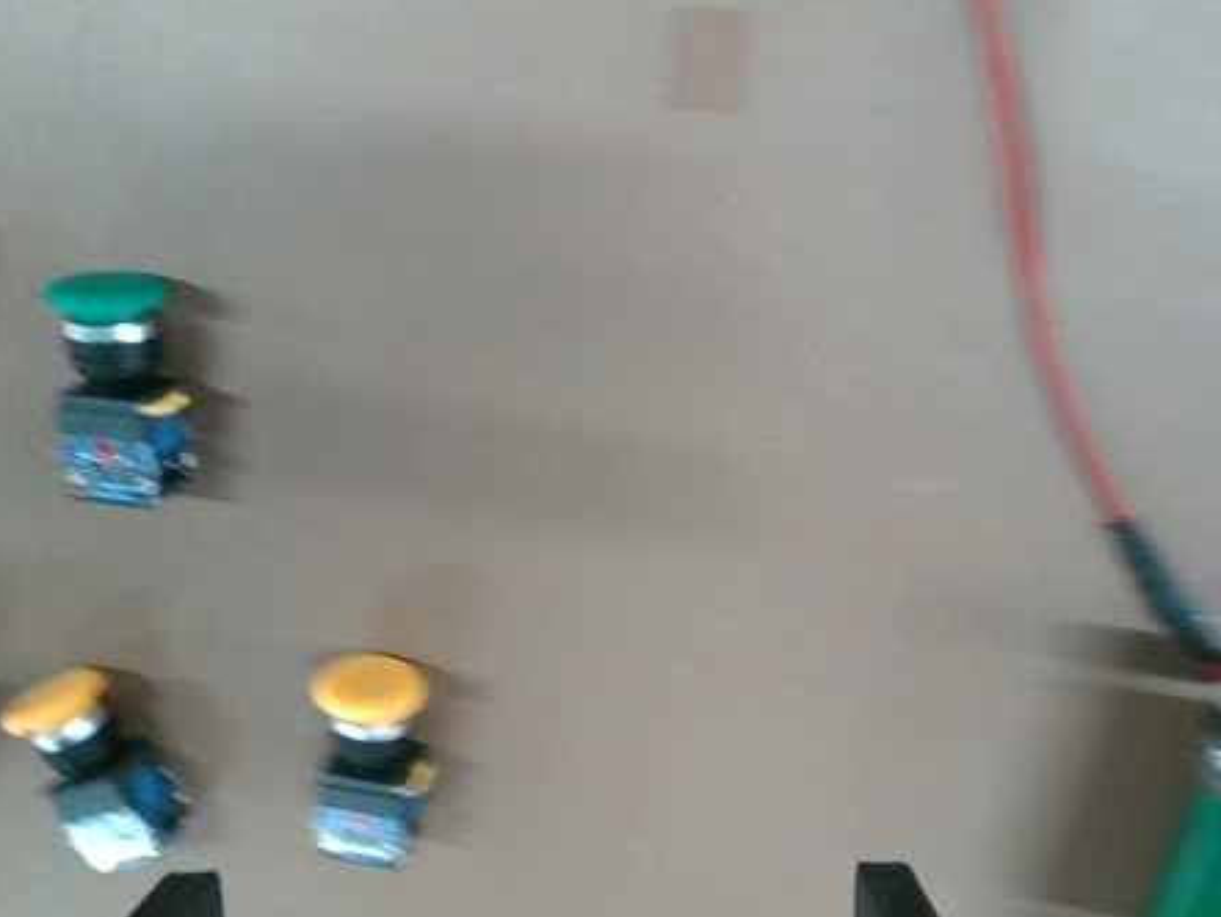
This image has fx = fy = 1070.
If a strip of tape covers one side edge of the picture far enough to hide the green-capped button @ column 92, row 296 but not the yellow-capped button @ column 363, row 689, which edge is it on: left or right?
left
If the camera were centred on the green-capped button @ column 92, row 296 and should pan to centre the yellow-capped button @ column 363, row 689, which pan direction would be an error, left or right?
left
